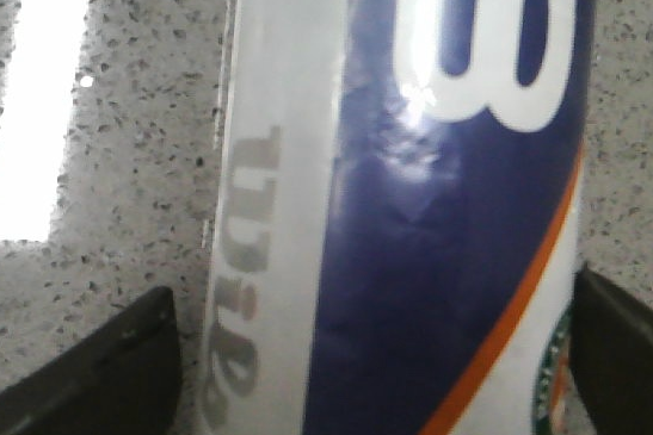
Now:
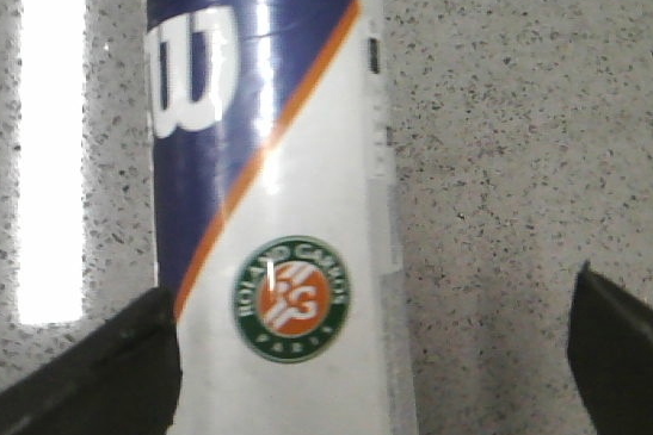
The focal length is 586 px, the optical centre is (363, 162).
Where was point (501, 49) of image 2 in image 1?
hidden
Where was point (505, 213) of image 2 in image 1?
hidden
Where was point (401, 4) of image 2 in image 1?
out of view
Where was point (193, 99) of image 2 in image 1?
moved
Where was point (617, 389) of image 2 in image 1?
on the gripper
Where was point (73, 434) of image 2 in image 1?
on the gripper
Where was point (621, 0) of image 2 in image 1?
out of view
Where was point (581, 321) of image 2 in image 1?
on the gripper
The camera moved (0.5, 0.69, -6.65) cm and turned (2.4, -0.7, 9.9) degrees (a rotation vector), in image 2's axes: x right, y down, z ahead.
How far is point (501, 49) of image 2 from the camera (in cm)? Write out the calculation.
Same point in image 1: hidden, so can't triangulate
Depth by eye ≈ 25.0 cm
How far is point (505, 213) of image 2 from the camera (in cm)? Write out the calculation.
Same point in image 1: hidden, so can't triangulate
Depth by eye ≈ 24.3 cm
